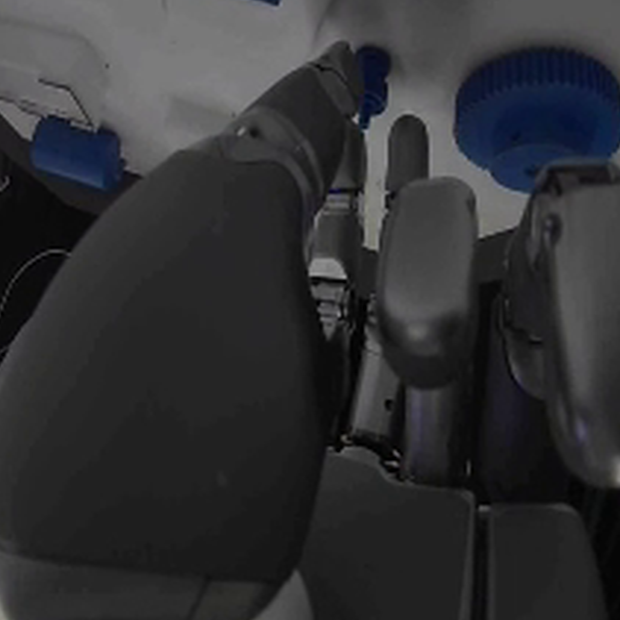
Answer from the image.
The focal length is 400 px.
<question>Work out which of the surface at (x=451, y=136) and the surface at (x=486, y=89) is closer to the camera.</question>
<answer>surface at (x=486, y=89)</answer>
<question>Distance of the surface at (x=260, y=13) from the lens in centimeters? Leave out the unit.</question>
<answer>9.9</answer>
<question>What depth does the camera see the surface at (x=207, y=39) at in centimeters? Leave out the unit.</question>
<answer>11.7</answer>
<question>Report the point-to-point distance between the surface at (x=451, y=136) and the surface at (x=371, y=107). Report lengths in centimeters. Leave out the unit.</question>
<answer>4.9</answer>
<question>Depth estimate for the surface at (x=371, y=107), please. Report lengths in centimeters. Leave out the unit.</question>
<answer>12.0</answer>
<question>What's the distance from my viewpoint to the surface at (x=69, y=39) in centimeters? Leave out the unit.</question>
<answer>13.4</answer>
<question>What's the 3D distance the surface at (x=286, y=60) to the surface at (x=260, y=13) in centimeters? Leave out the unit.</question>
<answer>2.3</answer>
